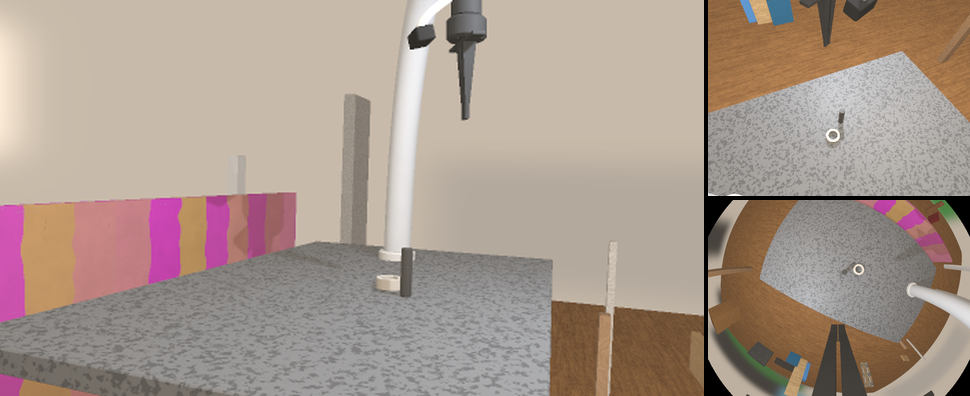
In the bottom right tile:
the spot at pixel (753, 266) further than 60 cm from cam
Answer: yep
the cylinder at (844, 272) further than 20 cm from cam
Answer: yep
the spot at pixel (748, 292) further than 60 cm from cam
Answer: yep
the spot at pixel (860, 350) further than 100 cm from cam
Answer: yep
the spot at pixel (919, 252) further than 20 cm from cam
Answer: yep
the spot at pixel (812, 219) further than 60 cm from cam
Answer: nope
